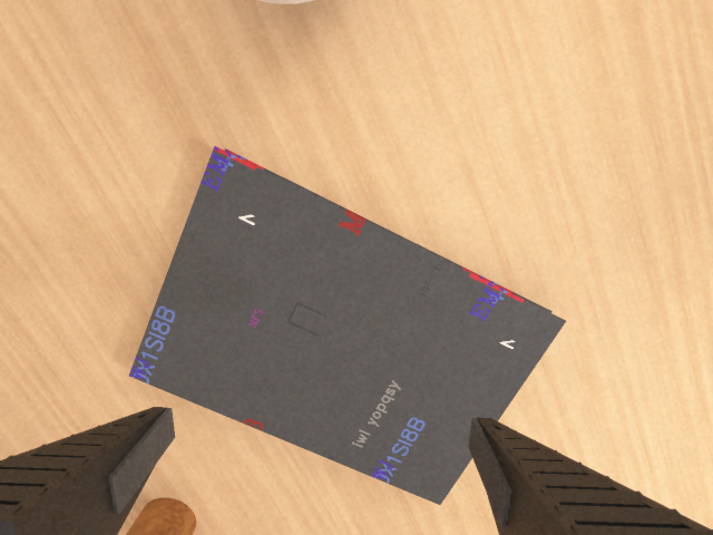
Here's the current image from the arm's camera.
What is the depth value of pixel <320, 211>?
6.9 in
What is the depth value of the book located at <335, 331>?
7.5 in
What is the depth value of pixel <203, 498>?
9.3 in
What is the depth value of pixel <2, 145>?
7.2 in
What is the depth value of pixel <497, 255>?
7.7 in
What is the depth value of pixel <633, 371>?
8.3 in
